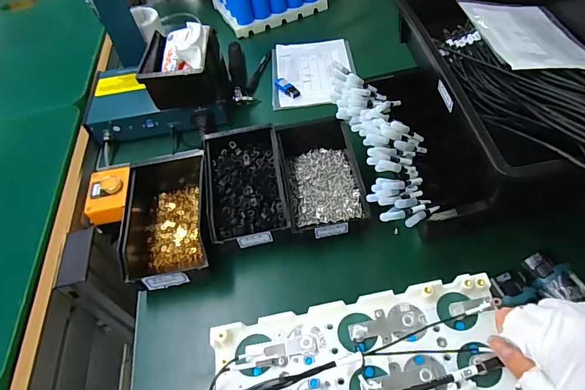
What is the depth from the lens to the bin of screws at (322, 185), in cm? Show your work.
Opposite edges: (312, 121), (333, 236)
Physical size across the line of sight: about 17.0 cm
Apparent size = sqrt((333 - 312)^2 + (236 - 121)^2) = 117 px
Focal length: about 400 px
Depth = focal length * physical size / apparent size = 400 * 17.0 / 117 = 58.1 cm
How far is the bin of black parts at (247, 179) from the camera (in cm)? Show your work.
Opposite edges: (233, 130), (254, 246)
Physical size across the line of sight: about 16.7 cm
Apparent size = sqrt((254 - 233)^2 + (246 - 130)^2) = 118 px
Depth = focal length * physical size / apparent size = 400 * 16.7 / 118 = 56.6 cm
